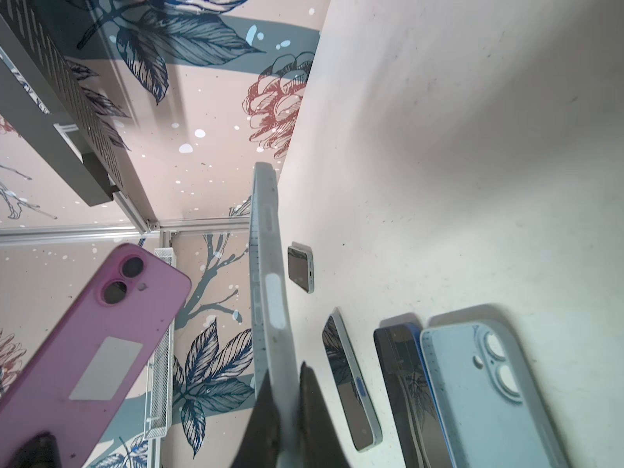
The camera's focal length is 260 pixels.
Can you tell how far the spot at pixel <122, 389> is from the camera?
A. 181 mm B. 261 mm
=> A
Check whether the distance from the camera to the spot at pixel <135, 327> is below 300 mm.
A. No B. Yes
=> B
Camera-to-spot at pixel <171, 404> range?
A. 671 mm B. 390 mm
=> A
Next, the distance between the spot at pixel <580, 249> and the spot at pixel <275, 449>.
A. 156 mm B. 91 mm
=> A
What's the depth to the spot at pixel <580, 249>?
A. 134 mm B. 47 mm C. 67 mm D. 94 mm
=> A
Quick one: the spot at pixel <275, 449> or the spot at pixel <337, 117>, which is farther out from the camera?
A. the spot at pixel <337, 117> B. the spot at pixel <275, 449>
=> A
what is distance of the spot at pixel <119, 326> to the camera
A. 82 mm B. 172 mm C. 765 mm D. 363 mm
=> B
